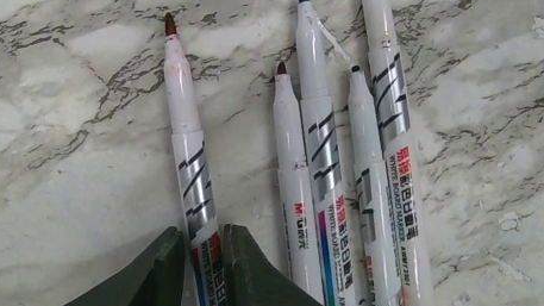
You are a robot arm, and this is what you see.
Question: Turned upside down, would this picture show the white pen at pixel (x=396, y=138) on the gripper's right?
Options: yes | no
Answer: no

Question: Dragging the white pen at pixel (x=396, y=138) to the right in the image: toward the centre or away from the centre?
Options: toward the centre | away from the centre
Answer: away from the centre

